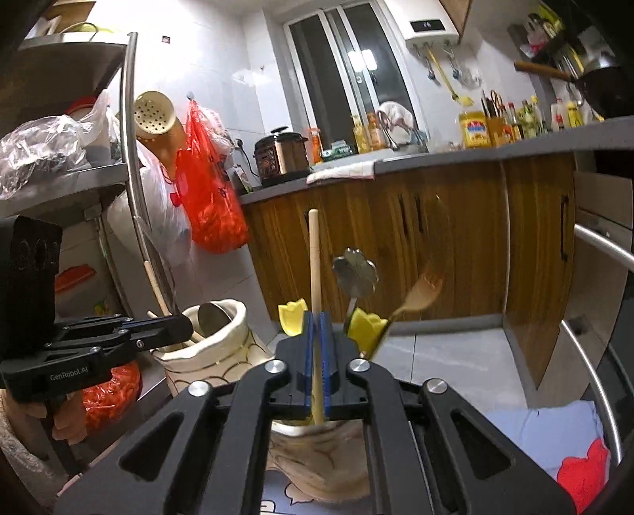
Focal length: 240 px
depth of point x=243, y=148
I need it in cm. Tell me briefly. The image puts point x=243, y=148 at a depth of 122.3 cm.
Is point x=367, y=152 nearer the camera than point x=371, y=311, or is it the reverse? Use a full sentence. Of point x=367, y=152 and point x=371, y=311, the one in front from the camera's view is point x=371, y=311.
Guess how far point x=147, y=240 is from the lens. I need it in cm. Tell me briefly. The range from the camera to point x=147, y=240 is 40.1 cm.
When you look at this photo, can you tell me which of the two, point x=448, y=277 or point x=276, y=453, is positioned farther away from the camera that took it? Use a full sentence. Between point x=448, y=277 and point x=276, y=453, the more distant from the lens is point x=448, y=277.
